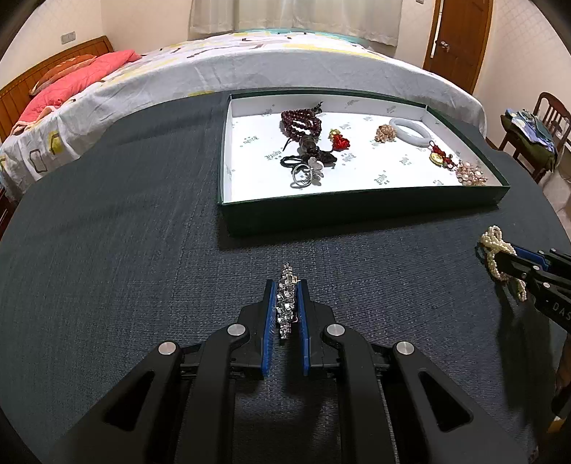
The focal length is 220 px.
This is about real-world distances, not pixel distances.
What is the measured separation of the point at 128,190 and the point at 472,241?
1.132 feet

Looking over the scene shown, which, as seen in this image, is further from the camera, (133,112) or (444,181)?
(133,112)

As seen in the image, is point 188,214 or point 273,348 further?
point 188,214

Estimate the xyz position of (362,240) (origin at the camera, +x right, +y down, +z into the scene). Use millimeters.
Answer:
(56, 6, 157)

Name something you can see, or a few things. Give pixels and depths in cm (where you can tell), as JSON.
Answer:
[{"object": "wooden door", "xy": [457, 37]}, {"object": "silver ring", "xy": [309, 168]}, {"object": "dark blue-grey cloth", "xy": [123, 233], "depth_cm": 15.4}, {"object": "bed", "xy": [251, 59], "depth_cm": 37.2}, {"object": "red charm", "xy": [339, 141], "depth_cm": 22.0}]

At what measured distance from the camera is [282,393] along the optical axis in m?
0.096

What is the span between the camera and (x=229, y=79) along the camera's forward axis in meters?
0.392

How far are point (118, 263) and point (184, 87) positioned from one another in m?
0.442

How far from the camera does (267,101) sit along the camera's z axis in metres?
0.263

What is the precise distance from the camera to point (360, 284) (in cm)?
13.6

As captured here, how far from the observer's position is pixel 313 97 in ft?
0.879

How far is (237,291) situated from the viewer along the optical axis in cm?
13.2

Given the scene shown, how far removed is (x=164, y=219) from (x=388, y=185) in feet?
0.658

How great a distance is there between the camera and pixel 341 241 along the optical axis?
0.511ft

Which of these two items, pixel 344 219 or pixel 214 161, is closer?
pixel 344 219

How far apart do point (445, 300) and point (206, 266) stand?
0.171 meters

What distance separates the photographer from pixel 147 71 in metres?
0.365

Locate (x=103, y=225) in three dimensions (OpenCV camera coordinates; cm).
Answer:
(-17.1, -0.6, 15.8)
